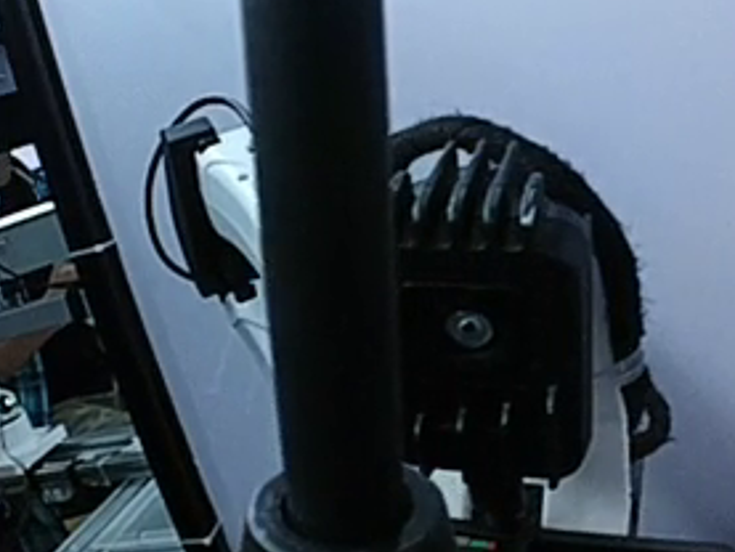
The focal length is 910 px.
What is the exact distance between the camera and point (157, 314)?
0.774 meters

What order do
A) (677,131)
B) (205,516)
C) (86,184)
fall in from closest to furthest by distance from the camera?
(677,131) → (86,184) → (205,516)

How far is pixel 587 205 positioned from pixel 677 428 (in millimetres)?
605

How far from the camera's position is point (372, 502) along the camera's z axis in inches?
3.16

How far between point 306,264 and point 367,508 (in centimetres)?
2.4

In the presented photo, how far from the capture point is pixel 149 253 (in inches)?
29.86

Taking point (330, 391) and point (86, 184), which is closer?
point (330, 391)

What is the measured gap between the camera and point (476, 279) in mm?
133

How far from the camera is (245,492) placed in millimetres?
804

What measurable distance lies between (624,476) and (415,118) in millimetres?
520

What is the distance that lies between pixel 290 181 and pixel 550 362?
79 millimetres

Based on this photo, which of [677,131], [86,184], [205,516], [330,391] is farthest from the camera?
[205,516]

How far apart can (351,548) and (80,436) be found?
1.353 metres

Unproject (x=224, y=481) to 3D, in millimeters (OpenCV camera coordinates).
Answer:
(-129, 187, 807)

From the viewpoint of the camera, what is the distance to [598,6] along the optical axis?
617 millimetres

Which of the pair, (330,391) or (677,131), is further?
(677,131)

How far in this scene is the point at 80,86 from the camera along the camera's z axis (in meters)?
0.728

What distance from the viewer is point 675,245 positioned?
653 millimetres

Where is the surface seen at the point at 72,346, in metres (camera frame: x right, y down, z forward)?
(-0.511, 0.127, 1.526)

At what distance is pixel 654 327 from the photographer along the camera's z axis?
67.4 cm

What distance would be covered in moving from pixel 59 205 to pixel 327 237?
72.4 centimetres

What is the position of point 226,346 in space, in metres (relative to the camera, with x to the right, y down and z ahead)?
(-0.119, 0.060, 0.767)
